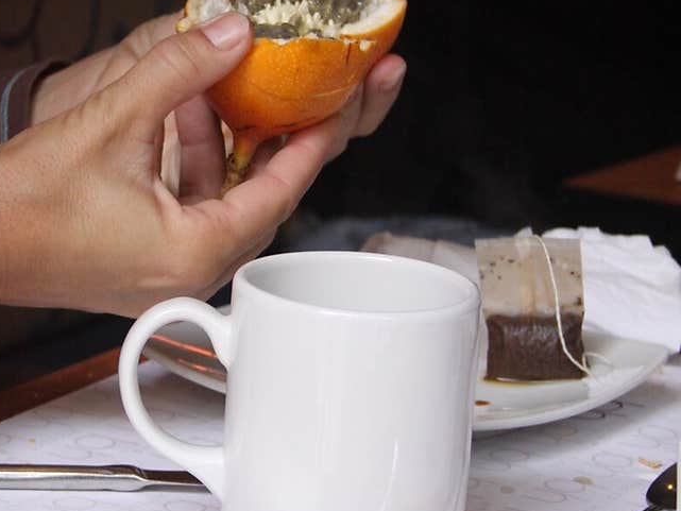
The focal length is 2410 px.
The distance between the lens and the white plate is 0.82 m.
Of the pair the surface at (241, 470) and the surface at (301, 70), the one farther out is the surface at (301, 70).
Judging by eye, the white ceramic mug is 0.67 m from the camera.
The estimated distance from the white ceramic mug at pixel (333, 410) to the white plate at pixel (491, 393) is 0.16 m.
The vector from the surface at (241, 470) to the surface at (301, 70) has a length of 0.18 m.
The camera is separated from the surface at (632, 324) by 0.89 m.
Looking through the camera, the surface at (87, 285) is about 0.82 m away.
